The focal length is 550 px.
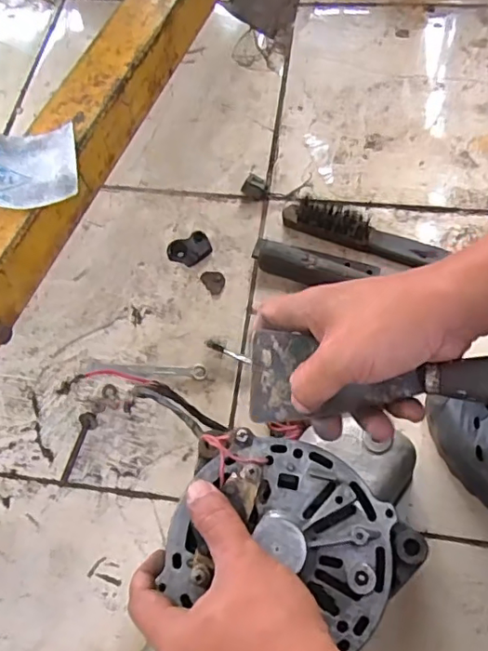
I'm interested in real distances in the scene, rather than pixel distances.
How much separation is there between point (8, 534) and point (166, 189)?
471 millimetres

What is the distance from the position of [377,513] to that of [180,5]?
0.631 metres

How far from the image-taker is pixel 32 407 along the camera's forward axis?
63.3 centimetres

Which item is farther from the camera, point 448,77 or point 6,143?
point 448,77

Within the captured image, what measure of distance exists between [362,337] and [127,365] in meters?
0.411

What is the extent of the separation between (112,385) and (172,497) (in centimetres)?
14.7

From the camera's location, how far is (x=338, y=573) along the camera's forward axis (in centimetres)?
33.1

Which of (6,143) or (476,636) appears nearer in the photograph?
(476,636)

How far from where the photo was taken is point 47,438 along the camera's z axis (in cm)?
61.9

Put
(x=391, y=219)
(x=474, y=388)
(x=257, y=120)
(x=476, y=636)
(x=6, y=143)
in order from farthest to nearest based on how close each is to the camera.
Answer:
(x=257, y=120), (x=391, y=219), (x=6, y=143), (x=476, y=636), (x=474, y=388)

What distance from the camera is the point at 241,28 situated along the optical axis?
89.0cm

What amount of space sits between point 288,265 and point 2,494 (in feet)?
1.327

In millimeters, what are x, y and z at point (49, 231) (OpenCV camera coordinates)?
(-202, -98, 573)

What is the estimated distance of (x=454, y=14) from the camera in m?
0.884

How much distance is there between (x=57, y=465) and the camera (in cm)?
60.6

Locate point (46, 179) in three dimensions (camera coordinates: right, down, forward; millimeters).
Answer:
(-202, -150, 562)

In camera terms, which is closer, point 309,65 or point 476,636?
point 476,636

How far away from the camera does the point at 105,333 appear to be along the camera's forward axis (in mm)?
675

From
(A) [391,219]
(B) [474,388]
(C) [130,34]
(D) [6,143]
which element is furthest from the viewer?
(A) [391,219]

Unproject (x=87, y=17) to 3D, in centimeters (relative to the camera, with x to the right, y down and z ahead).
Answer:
(-26.2, -51.7, 91.9)

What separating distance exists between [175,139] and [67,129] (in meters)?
0.251

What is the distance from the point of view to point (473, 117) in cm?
78.0

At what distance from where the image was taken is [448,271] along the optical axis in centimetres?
28.5
